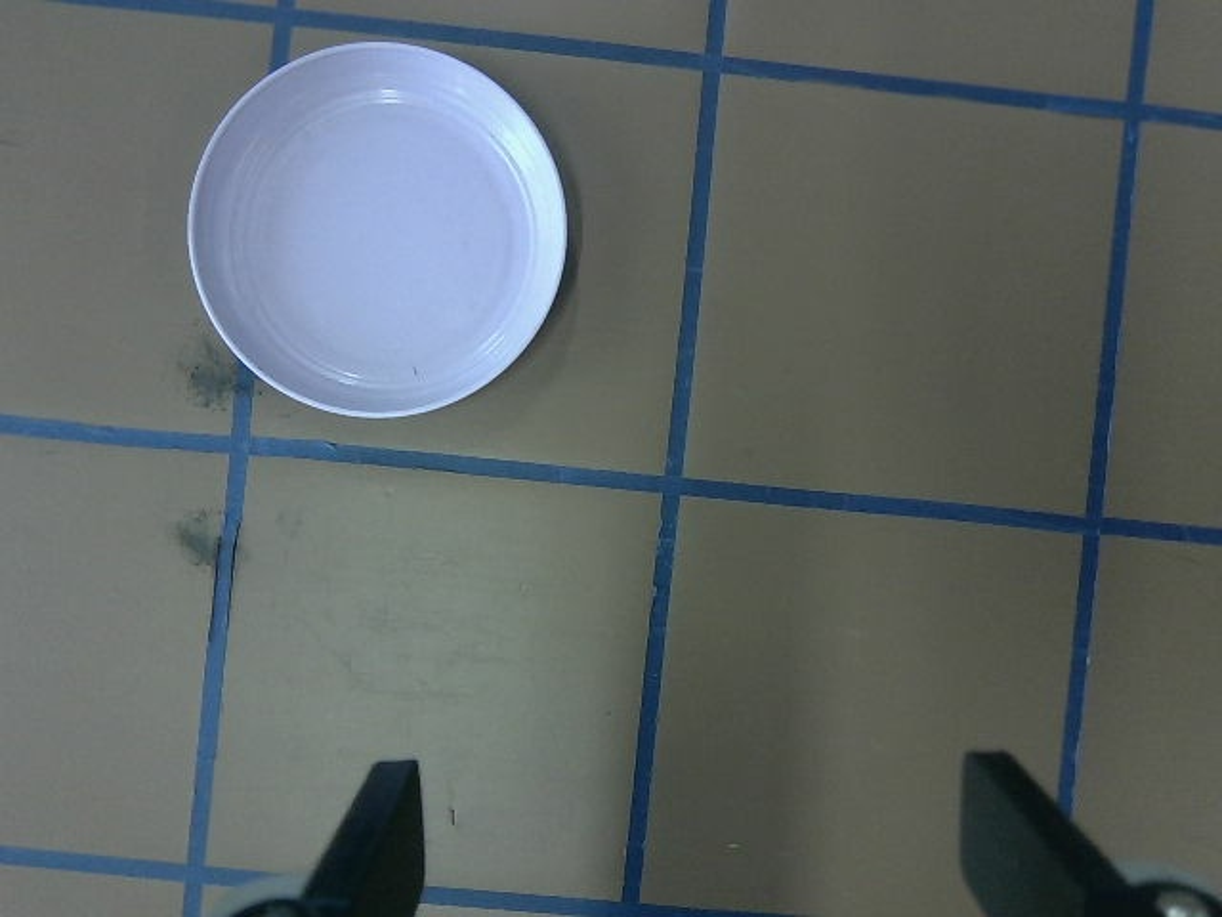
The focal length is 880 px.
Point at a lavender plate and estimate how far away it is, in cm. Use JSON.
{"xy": [379, 226], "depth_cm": 48.4}
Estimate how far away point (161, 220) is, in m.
0.484
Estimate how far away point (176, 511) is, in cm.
48.2
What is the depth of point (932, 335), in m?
0.495
